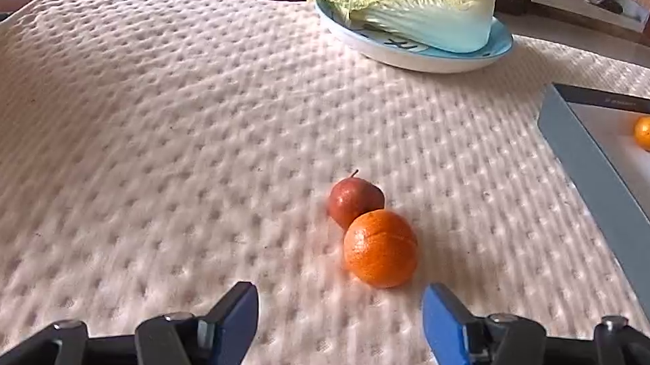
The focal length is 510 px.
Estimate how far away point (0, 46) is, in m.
0.393
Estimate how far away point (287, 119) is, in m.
0.361
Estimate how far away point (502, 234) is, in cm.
29.8
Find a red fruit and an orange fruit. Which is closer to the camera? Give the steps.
Red fruit: pixel (351, 195), depth ~ 26.9 cm
Orange fruit: pixel (378, 241), depth ~ 24.0 cm
Depths: 24.0 < 26.9
Closer: orange fruit
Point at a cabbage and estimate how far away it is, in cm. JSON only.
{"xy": [442, 7], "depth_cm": 44.4}
